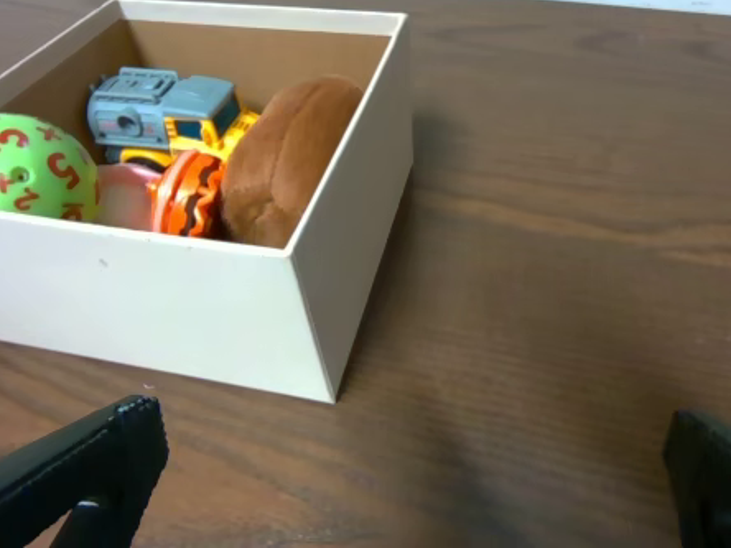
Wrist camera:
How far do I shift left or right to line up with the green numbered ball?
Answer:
16.6 centimetres to the left
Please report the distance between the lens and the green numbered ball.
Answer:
21.5 centimetres
